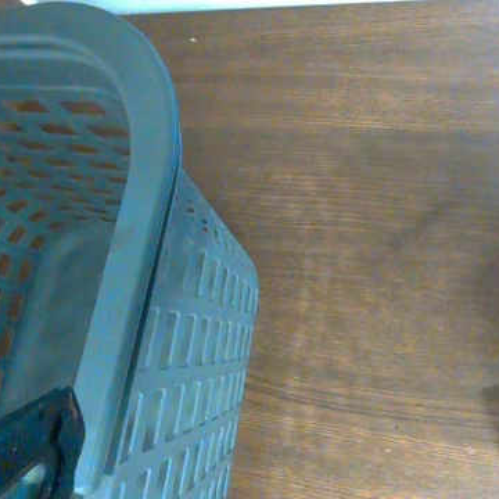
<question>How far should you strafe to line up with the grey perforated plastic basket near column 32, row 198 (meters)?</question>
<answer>0.236 m left</answer>
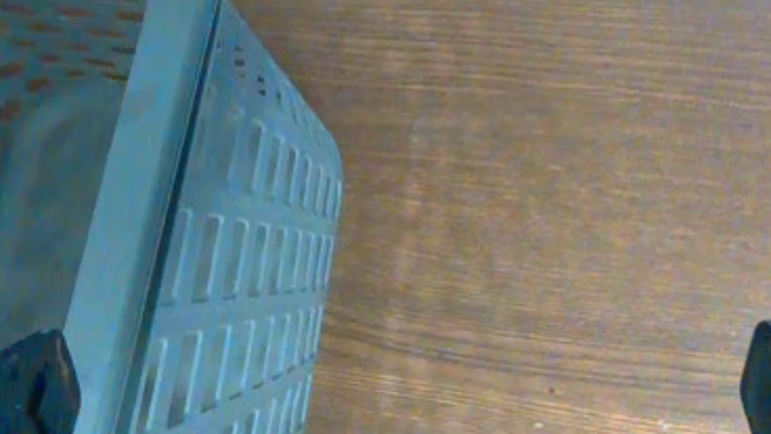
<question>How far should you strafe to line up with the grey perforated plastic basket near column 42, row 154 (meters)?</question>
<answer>0.249 m left</answer>
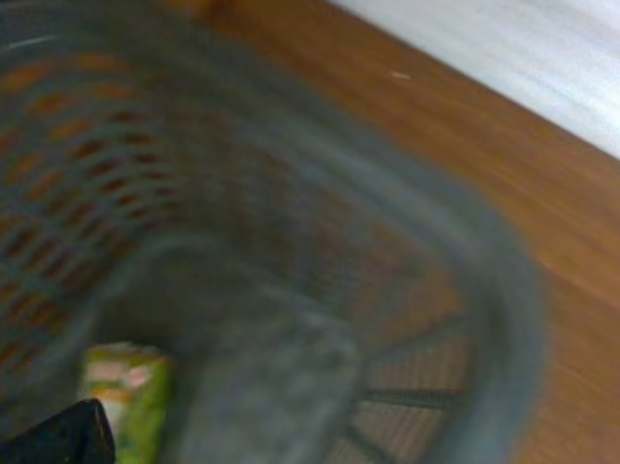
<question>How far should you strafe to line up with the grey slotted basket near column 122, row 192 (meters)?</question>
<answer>0.181 m left</answer>
